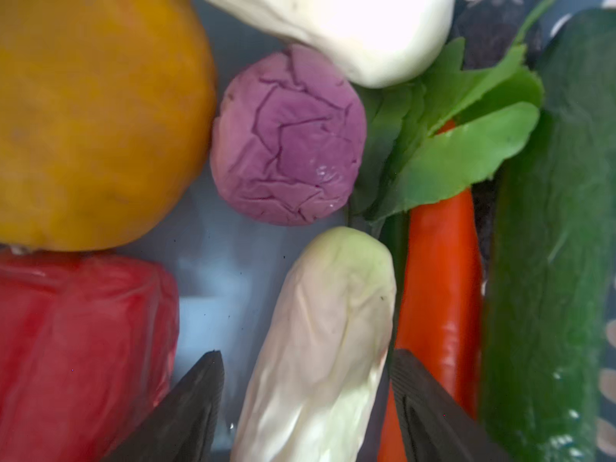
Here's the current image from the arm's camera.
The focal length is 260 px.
depth from camera for the spot at pixel (x=112, y=225)
Answer:
It's roughly 6.9 centimetres from the lens.
Distance of the spot at pixel (x=102, y=353) from the lens?
Answer:
It's 7.0 centimetres away.
The spot at pixel (x=572, y=365) from the spot at pixel (x=112, y=225), distance?
Answer:
Around 13.7 centimetres, point to point.
